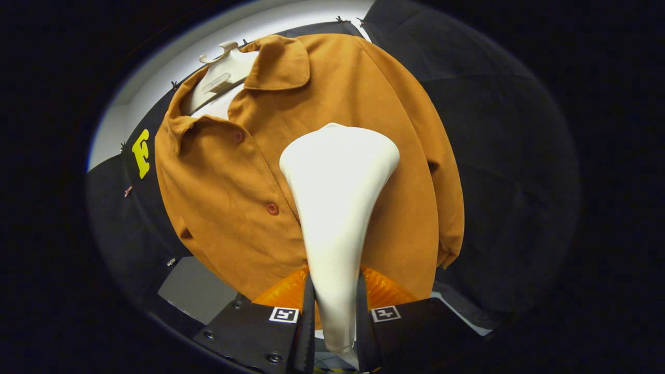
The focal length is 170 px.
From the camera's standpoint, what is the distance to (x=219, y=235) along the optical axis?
0.639 ft

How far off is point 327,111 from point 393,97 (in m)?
0.068

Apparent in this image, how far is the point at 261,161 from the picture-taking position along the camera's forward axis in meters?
0.159

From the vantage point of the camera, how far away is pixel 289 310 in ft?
0.212

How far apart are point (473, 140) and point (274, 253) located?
0.696 meters

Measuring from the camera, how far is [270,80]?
0.395 ft

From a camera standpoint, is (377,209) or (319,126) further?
(377,209)

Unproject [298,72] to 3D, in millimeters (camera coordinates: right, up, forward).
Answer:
(-36, 134, 120)

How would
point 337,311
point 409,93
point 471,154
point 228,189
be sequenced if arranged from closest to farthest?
point 337,311
point 409,93
point 228,189
point 471,154

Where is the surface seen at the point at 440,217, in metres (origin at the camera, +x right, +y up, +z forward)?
(0.143, -0.037, 0.199)

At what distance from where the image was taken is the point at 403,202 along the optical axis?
166 millimetres

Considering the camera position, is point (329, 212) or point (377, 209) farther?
point (377, 209)

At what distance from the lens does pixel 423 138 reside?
5.99 inches

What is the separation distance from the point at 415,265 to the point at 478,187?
21.53 inches

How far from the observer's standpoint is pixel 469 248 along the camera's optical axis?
563mm

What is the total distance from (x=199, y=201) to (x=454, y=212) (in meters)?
0.353

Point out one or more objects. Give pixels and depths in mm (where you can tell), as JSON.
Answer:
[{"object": "white plastic hanger", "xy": [224, 72]}, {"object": "rust-orange button-front cotton jacket", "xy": [270, 157], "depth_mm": 157}]

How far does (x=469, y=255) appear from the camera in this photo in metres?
0.562
